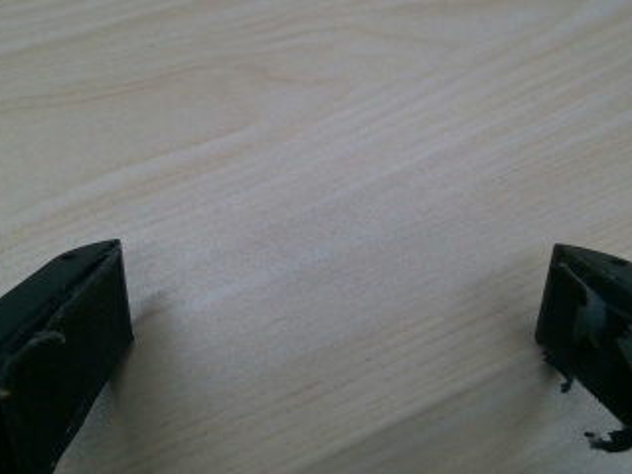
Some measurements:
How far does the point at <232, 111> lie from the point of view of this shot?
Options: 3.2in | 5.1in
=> 5.1in
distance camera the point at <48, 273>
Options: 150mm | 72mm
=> 72mm
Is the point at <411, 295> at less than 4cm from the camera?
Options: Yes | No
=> No
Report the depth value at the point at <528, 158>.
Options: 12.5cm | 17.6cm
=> 12.5cm
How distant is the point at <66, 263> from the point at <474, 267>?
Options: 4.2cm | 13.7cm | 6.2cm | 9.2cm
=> 9.2cm
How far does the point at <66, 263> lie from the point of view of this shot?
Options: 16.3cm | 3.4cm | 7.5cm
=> 7.5cm
